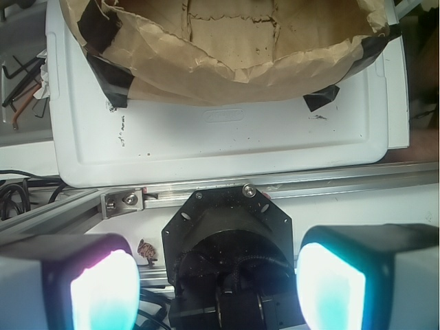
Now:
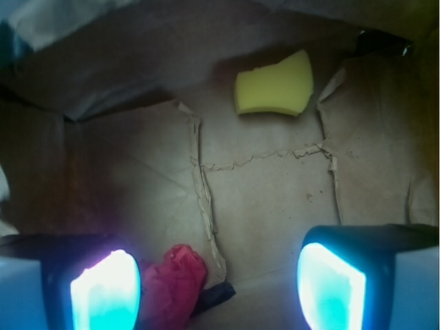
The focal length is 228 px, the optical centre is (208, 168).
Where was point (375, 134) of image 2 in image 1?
[310, 17]
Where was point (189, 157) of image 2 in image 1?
[181, 5]
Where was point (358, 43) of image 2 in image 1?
out of view
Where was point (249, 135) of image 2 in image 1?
[224, 0]
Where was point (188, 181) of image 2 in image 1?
[177, 21]
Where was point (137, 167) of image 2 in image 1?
[145, 6]
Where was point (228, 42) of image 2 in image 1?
out of view
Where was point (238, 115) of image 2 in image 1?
out of view
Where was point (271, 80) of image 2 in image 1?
out of view
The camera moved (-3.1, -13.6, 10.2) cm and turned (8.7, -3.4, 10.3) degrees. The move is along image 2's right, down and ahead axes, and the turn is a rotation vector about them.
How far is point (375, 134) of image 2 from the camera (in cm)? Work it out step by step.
In image 1: (310, 17)
Lens distortion: too large to triangulate
Estimated depth ≈ 18.3 cm
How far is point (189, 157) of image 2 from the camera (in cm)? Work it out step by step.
In image 1: (181, 5)
Lens distortion: too large to triangulate
Estimated depth ≈ 18.7 cm
